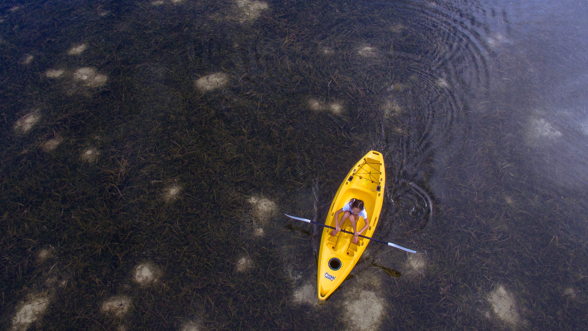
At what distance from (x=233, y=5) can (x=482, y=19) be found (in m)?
7.20

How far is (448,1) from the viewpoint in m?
9.88

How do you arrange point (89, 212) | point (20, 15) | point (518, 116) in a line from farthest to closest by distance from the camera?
point (20, 15), point (518, 116), point (89, 212)

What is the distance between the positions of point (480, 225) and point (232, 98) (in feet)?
19.0

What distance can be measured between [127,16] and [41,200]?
227 inches

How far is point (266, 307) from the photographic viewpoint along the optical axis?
5389mm

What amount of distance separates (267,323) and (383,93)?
5526mm

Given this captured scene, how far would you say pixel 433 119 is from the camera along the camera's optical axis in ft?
24.5

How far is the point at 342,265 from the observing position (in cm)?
545

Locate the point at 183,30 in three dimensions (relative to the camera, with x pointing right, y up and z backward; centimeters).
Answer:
(-302, 366, -911)

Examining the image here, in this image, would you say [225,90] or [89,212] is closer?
[89,212]

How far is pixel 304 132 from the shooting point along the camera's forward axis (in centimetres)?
723

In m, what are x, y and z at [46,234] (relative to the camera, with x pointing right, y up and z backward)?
(-4.41, -1.23, -5.97)

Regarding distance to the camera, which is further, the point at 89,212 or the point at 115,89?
the point at 115,89

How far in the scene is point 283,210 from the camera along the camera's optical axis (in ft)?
20.6

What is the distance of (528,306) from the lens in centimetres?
550

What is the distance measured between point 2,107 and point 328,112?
24.3 feet

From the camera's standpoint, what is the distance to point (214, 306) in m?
5.39

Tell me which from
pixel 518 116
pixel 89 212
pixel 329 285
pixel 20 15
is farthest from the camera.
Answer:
pixel 20 15

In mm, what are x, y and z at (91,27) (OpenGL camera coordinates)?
(-5588, 3816, -9229)

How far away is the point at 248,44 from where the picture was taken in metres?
8.77

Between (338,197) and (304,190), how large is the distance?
77cm

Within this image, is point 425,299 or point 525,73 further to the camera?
point 525,73
